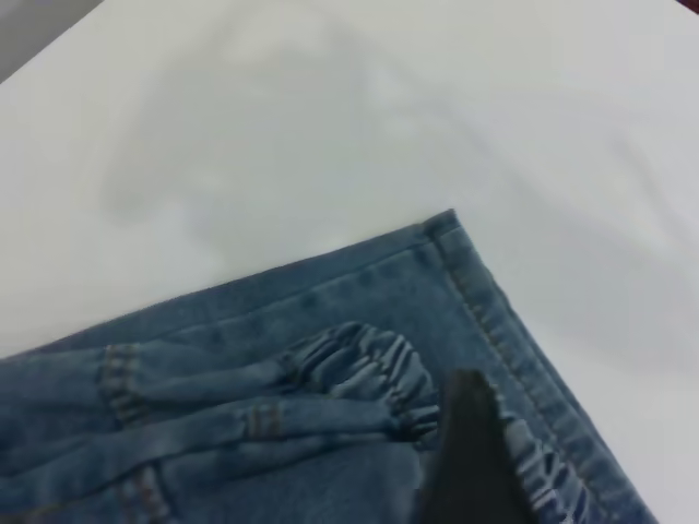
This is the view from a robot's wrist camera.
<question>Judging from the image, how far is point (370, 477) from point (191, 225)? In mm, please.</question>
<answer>132</answer>
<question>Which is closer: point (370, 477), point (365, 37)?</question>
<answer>point (370, 477)</answer>
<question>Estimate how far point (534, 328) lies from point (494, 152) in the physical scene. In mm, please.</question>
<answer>93</answer>
